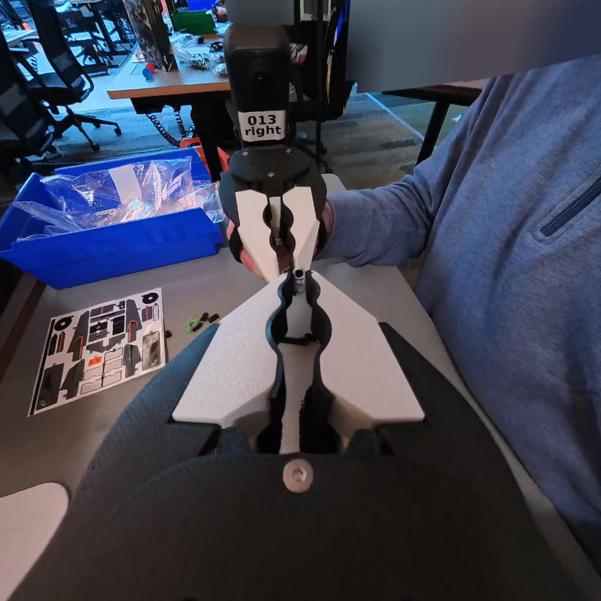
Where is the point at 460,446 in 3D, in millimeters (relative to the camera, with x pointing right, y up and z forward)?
(36, -33, 57)

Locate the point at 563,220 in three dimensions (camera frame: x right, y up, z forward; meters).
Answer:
(0.213, 0.065, 0.204)

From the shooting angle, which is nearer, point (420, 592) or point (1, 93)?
point (420, 592)

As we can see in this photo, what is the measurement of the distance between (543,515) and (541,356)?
153 mm

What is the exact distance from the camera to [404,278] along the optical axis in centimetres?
41.1

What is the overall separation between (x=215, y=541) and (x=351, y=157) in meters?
2.646

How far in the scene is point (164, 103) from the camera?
1266 mm

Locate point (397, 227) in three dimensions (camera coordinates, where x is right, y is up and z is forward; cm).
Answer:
(14.8, 11.2, 38.6)

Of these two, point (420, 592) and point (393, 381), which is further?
point (393, 381)

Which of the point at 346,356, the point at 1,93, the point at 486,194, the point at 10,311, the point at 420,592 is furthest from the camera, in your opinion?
the point at 1,93

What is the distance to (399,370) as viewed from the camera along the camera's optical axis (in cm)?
7.6

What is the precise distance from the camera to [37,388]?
319 millimetres

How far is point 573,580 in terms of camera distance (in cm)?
20.9

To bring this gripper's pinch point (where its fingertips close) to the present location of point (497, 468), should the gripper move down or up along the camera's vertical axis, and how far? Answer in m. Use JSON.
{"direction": "down", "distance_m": 0.051}

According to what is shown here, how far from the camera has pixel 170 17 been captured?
1876 mm

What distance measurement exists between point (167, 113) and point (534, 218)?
3732 mm

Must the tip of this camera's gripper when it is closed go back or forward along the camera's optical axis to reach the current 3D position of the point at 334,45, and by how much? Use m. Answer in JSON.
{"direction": "forward", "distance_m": 1.424}

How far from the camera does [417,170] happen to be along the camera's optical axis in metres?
0.401

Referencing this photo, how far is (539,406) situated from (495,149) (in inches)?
10.22

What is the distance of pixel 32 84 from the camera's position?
82.83 inches

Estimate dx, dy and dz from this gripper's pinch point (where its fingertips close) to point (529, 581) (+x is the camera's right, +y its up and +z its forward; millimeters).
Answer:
(34, -58, -114)

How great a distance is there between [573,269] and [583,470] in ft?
0.549

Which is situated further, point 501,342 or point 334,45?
point 334,45

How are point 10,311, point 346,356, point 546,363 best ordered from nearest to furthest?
point 346,356 < point 546,363 < point 10,311

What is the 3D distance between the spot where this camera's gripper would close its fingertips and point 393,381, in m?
0.092

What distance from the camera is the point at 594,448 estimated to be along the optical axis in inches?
7.87

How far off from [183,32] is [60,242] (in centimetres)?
233.0
